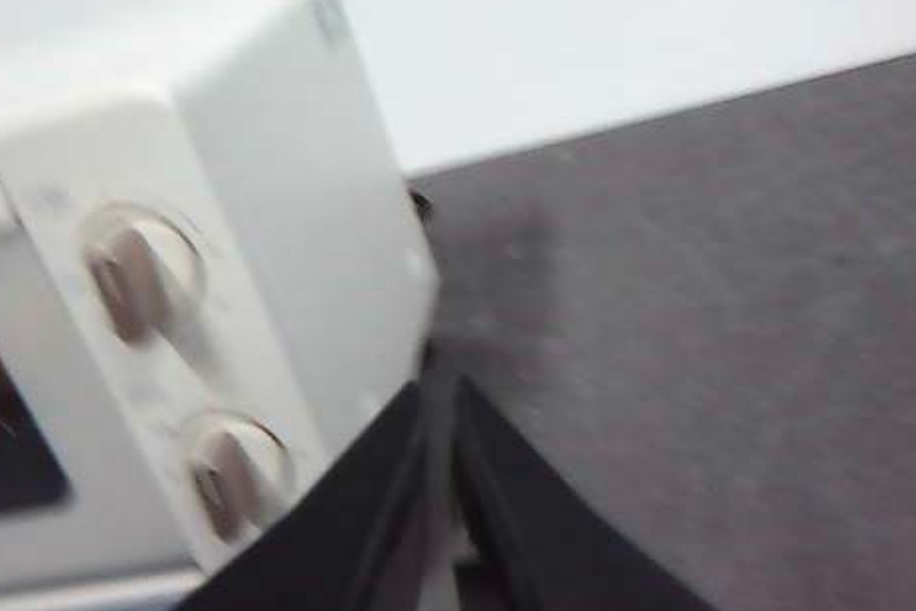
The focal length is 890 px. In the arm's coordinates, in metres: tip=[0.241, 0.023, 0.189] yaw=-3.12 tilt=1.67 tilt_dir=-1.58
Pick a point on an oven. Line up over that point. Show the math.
Oven: at (181, 313)
Where the gripper would land: below the image
Error right in the image ≈ -0.092 m
Error up in the image ≈ 0.148 m
Image right, in the arm's axes = (cos(yaw), sin(yaw)) = (cos(-3.12), sin(-3.12)) = (-1.000, -0.022)
Image up, in the arm's axes = (-sin(yaw), cos(yaw)) = (0.022, -1.000)
Move = error right × image right + error up × image up = -0.092 × (-1.000, -0.022) + 0.148 × (0.022, -1.000) = (0.095, -0.146) m
New position = tip + move = (0.241, 0.023) + (0.095, -0.146) = (0.336, -0.123) m
Distance to move = √(0.095² + (-0.146)²) = 0.174 m
Already lined up (within 0.02 m)? 0.174 ≥ 0.02, so no
